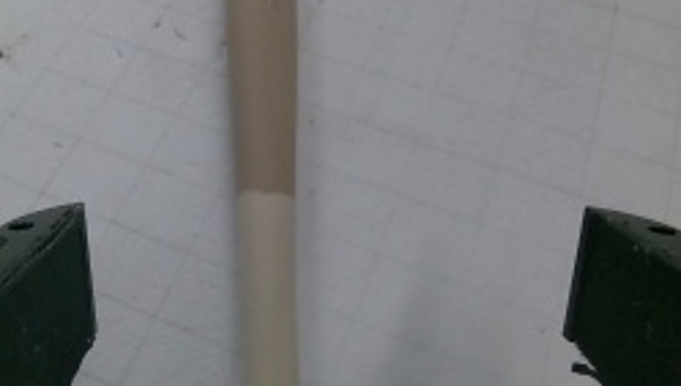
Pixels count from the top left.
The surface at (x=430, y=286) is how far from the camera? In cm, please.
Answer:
16.1 cm
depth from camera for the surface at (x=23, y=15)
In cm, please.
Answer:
19.5 cm
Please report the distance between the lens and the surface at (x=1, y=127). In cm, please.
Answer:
17.2 cm
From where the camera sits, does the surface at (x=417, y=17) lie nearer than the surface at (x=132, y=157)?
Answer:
No
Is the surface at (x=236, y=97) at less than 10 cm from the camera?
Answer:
No
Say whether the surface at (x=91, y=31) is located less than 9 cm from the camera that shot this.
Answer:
No
